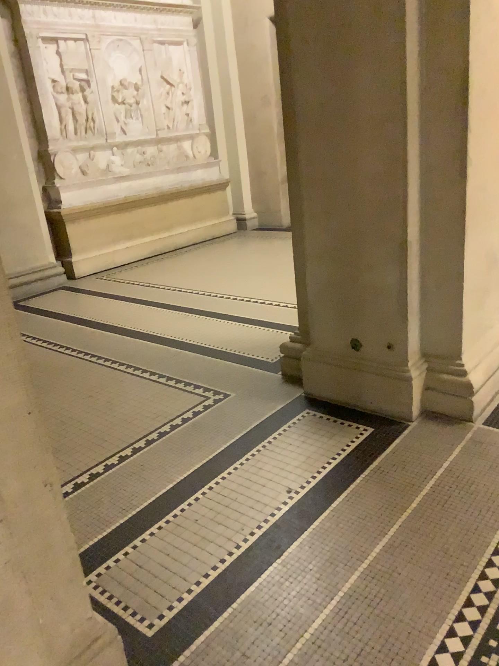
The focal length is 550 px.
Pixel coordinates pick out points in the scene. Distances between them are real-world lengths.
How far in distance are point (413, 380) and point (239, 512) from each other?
103cm

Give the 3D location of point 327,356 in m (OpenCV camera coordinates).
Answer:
(0.40, 0.16, 2.81)

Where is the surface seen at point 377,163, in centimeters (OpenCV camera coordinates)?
(55, -69, 234)

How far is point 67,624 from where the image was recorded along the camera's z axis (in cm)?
130

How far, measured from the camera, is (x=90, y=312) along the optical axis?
15.6ft

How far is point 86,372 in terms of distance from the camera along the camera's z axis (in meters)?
3.59

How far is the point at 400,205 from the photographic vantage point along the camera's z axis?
2.34 meters

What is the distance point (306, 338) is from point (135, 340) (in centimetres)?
162

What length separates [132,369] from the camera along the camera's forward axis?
3.56 metres

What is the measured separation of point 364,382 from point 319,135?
118cm

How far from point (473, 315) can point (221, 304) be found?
2511 millimetres

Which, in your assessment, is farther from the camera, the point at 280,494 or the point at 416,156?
the point at 416,156

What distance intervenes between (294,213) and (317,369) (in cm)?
84

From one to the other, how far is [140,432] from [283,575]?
1.22 metres

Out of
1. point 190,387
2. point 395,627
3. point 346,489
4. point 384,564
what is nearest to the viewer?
point 395,627

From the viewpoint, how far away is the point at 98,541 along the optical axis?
2.02m

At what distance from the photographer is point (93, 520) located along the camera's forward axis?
2.14m

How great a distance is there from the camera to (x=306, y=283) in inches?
111

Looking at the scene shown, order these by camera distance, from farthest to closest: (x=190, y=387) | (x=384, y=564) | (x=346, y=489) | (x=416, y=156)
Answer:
(x=190, y=387) > (x=416, y=156) > (x=346, y=489) > (x=384, y=564)

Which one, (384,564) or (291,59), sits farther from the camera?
(291,59)

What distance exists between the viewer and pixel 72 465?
2545mm

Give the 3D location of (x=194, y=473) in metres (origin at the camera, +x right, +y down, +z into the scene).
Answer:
(-0.23, 0.64, 2.38)

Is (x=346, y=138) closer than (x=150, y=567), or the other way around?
(x=150, y=567)
